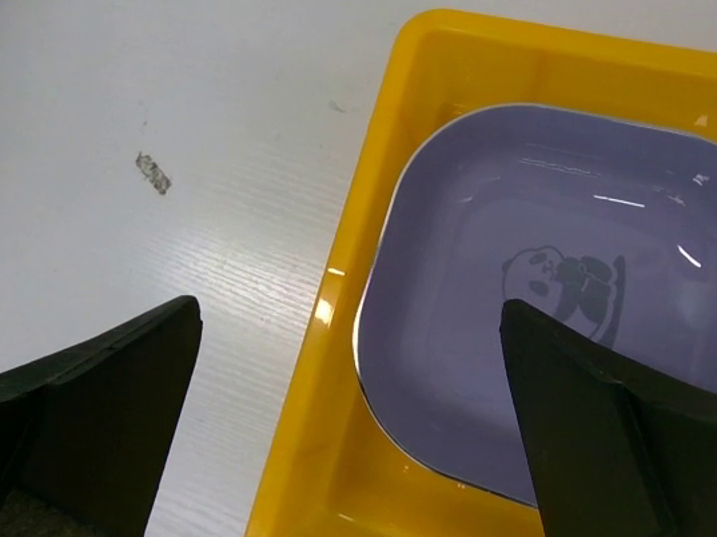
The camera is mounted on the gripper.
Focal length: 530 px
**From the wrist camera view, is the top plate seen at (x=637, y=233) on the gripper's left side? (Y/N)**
N

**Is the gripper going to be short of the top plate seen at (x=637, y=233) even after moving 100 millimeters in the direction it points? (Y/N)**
N

